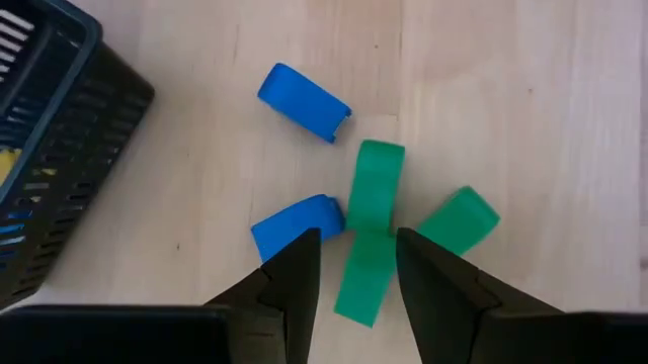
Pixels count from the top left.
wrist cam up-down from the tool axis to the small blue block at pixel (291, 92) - 45mm up.
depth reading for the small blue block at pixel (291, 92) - 139mm.
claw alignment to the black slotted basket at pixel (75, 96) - 106mm to the left, then 45mm up.
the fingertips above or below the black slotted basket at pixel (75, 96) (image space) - Below.
